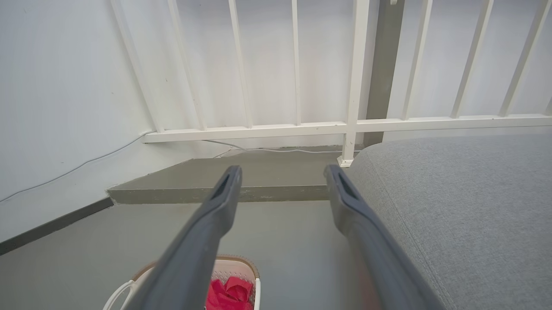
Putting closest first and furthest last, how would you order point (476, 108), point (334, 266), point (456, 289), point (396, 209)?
1. point (456, 289)
2. point (396, 209)
3. point (334, 266)
4. point (476, 108)

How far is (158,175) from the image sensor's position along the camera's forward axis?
96.6 centimetres

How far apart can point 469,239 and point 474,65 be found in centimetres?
75.0

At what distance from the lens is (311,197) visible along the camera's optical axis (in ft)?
2.705

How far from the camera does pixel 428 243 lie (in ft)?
0.879

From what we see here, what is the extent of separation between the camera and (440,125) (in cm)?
78.8

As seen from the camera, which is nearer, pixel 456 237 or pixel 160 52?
pixel 456 237

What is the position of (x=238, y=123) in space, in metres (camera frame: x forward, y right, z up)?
(1.107, -0.196, 0.162)

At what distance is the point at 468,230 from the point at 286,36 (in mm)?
922

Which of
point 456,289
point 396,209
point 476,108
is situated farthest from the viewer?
point 476,108

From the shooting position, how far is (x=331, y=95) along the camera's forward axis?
3.369 ft

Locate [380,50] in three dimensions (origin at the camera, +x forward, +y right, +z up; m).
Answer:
(0.888, 0.442, 0.444)

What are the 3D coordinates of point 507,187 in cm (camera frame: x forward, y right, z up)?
(29.5, 33.8, -4.7)

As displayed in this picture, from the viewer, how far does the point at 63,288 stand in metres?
0.584

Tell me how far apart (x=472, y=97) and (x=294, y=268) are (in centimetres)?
91.8

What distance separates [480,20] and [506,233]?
767 mm

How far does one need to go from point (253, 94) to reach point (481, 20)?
2.896 ft

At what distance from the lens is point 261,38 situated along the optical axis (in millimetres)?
930

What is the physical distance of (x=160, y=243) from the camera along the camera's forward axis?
712mm

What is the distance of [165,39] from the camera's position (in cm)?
83.8

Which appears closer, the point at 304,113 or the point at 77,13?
the point at 77,13

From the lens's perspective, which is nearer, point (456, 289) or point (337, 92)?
point (456, 289)

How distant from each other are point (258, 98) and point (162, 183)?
0.591m
